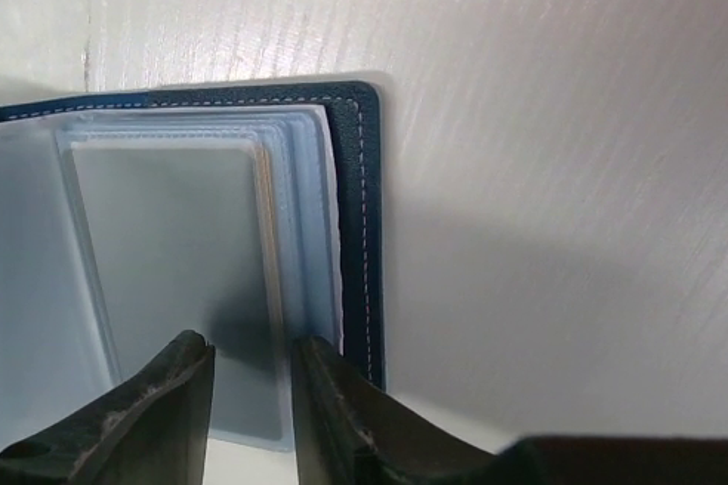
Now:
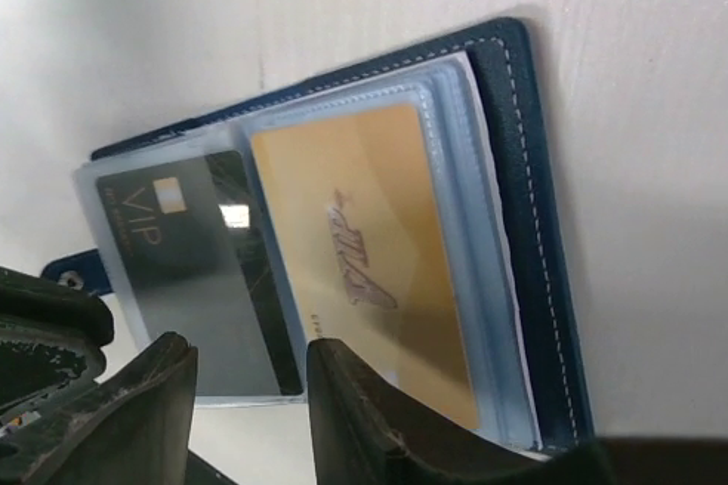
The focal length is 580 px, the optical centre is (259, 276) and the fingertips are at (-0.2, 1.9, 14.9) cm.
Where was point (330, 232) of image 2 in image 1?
[159, 254]
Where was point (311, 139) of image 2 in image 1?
[151, 160]
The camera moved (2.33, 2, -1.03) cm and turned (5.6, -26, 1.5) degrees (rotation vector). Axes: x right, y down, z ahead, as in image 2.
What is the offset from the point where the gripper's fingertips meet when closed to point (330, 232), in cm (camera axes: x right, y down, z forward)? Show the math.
In image 1: (159, 254)
Lens distortion: small
Without the rotation = (159, 254) rotated by (-5.6, 26, -1.5) degrees = (428, 311)
Disparity in x = 428 - 330 = 98 px
Pixels from centre = 428 - 259 = 169 px
Depth = (focal length * move right - pixels from centre * move ahead) / disparity = (580 * 2.33 - 169 * (-1.03)) / 98 = (1351.4 - (-174.07)) / 98 = 1525.47 / 98 = 15.6 cm
Right of the camera = (x - centre x) * depth / focal length = (330 - 259) * 15.6 / 580 = 1.9 cm
Down from the camera = (y - centre y) * depth / focal length = (232 - 276) * 15.6 / 580 = -1.2 cm
From the fingertips = (right, down, depth) - fingertips = (1.9, -1.2, 15.6) - (-0.2, 1.9, 14.9) = (2.1, -3.1, 0.7) cm
Between the fingers? no
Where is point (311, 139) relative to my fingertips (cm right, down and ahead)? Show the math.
In image 1: (151, 160)
Lens distortion: small
Without the rotation = (151, 160) rotated by (-5.6, 26, -1.5) degrees = (417, 217)
Disparity in x = 417 - 311 = 106 px
Pixels from centre = 417 - 259 = 158 px
Depth = (focal length * move right - pixels from centre * move ahead) / disparity = (580 * 2.33 - 158 * (-1.03)) / 106 = (1351.4 - (-162.74)) / 106 = 1514.14 / 106 = 14.3 cm
Right of the camera = (x - centre x) * depth / focal length = (311 - 259) * 14.3 / 580 = 1.3 cm
Down from the camera = (y - centre y) * depth / focal length = (139 - 276) * 14.3 / 580 = -3.4 cm
From the fingertips = (right, down, depth) - fingertips = (1.3, -3.4, 14.3) - (-0.2, 1.9, 14.9) = (1.5, -5.3, -0.6) cm
Between the fingers? no
